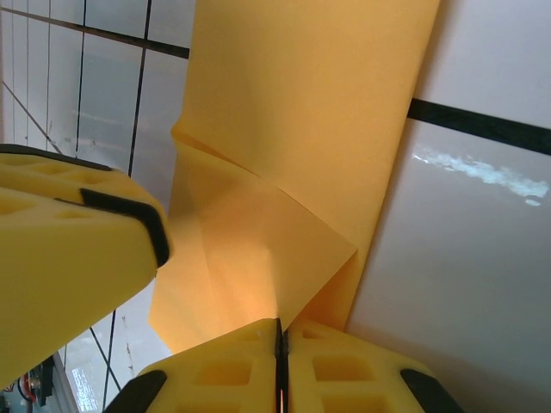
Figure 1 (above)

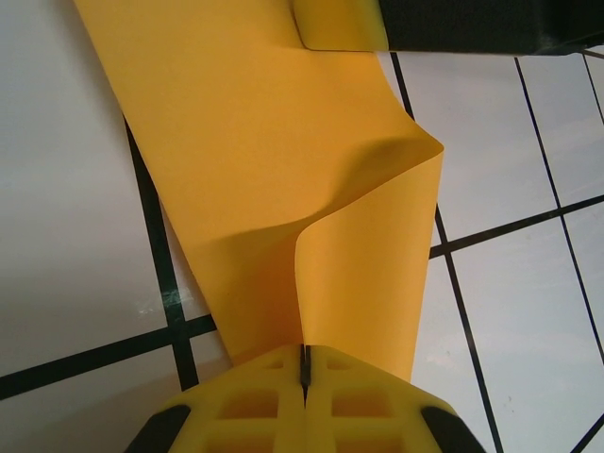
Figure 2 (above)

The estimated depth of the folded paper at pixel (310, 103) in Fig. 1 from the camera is 0.088 m.
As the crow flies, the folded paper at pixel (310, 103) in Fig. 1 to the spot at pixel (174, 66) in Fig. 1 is 0.079 m.
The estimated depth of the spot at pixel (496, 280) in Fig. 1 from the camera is 0.061 m.
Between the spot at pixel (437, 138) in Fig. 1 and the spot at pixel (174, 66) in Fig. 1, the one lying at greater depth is the spot at pixel (174, 66) in Fig. 1.
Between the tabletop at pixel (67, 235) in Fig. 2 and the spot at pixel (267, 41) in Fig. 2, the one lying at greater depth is the spot at pixel (267, 41) in Fig. 2.
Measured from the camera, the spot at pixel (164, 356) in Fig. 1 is 0.162 m away.
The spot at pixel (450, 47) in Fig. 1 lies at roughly 0.064 m from the camera.
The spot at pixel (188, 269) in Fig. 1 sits 0.137 m from the camera.
